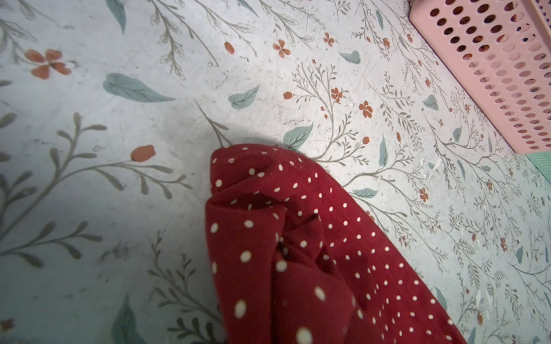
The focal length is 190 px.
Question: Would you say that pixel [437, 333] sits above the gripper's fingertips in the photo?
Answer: No.

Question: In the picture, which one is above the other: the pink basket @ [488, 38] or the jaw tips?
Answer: The pink basket @ [488, 38].

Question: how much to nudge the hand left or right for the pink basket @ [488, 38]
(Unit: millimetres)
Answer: Right 245 millimetres.

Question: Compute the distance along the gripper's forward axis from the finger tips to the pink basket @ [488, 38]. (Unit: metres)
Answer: About 0.200 metres.

